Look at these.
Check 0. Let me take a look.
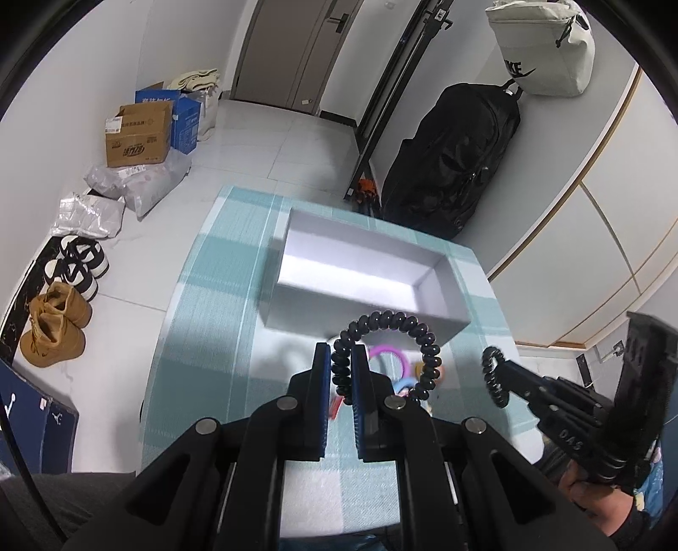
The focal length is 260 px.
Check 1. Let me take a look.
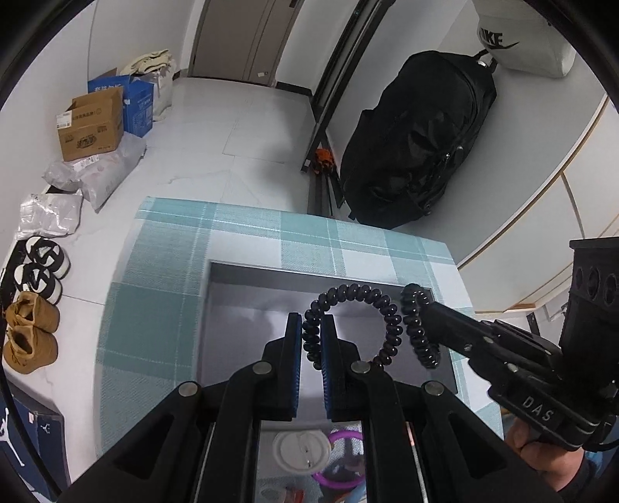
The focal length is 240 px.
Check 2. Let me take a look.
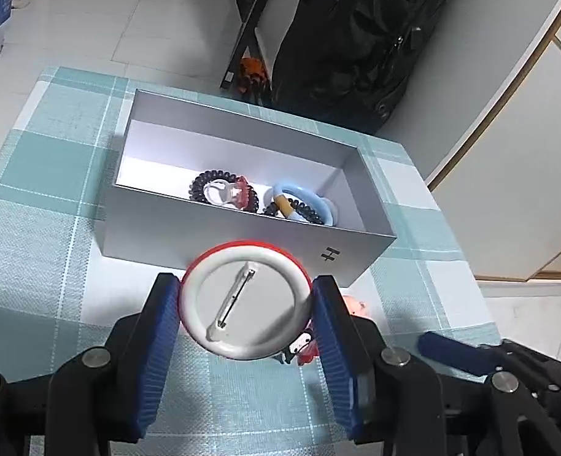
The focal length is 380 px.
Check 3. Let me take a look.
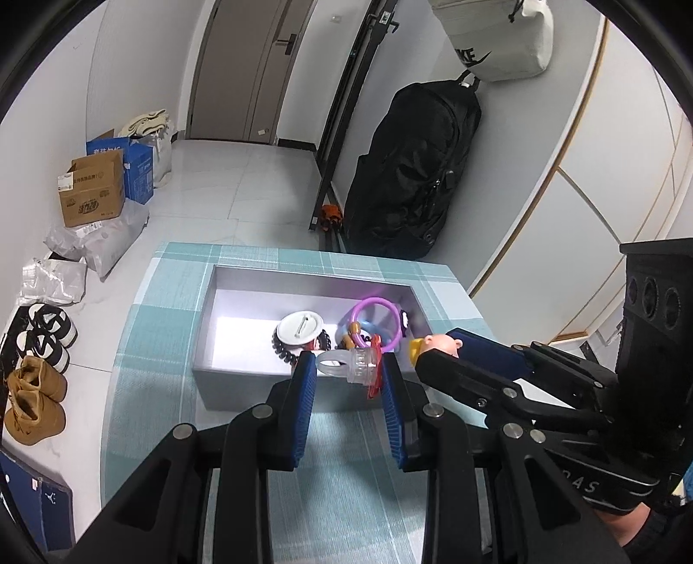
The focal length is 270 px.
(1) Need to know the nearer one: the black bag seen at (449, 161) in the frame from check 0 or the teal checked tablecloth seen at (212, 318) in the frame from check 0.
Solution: The teal checked tablecloth
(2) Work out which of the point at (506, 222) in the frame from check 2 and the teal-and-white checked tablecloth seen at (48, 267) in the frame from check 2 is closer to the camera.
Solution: The teal-and-white checked tablecloth seen at (48, 267) in the frame from check 2
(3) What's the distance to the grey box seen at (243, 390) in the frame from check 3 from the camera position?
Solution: ~0.154 meters
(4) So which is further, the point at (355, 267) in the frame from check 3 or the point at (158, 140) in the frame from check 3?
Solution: The point at (158, 140) in the frame from check 3
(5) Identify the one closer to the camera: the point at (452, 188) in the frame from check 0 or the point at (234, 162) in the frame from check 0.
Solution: The point at (452, 188) in the frame from check 0
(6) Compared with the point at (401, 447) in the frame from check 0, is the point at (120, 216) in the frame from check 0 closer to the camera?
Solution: No
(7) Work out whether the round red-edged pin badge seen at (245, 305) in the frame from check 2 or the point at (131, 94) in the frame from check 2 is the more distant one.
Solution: The point at (131, 94) in the frame from check 2
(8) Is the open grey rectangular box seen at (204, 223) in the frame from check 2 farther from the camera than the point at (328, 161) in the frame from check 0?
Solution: No
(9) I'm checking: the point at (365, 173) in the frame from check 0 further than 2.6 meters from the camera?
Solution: No
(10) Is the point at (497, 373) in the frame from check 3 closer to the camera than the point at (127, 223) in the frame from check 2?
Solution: Yes
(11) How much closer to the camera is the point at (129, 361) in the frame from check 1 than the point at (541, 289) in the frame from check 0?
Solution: 0.431 meters
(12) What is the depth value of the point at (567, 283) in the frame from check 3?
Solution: ~0.592 meters
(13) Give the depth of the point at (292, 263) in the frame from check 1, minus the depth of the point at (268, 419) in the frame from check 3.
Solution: 0.164 meters
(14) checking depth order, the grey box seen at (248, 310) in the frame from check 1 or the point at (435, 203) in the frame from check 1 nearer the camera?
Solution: The grey box seen at (248, 310) in the frame from check 1
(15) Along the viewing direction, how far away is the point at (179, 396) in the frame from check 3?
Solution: ~0.168 meters
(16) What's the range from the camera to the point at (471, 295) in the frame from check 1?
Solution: ~0.591 meters
